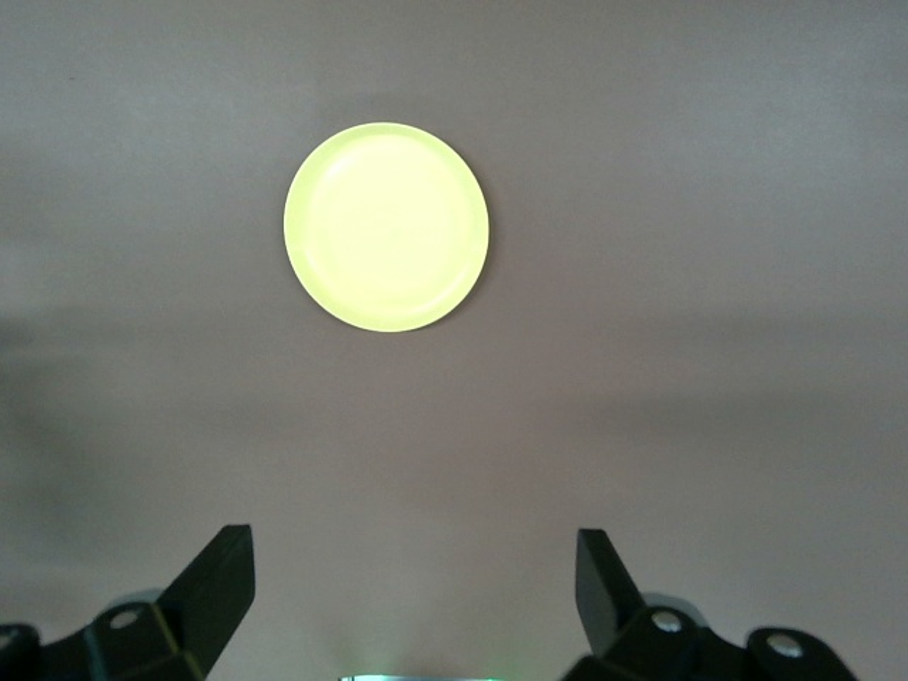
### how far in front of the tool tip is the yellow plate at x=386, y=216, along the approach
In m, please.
About 0.354 m along the axis.

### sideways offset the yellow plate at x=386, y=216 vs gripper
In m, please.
For the yellow plate at x=386, y=216: 0.050 m left.

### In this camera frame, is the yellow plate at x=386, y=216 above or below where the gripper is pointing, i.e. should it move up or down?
Up, in the camera frame.

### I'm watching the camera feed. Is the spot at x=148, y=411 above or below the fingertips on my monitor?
The spot at x=148, y=411 appears above the fingertips in the shot.

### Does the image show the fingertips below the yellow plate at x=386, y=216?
Yes.

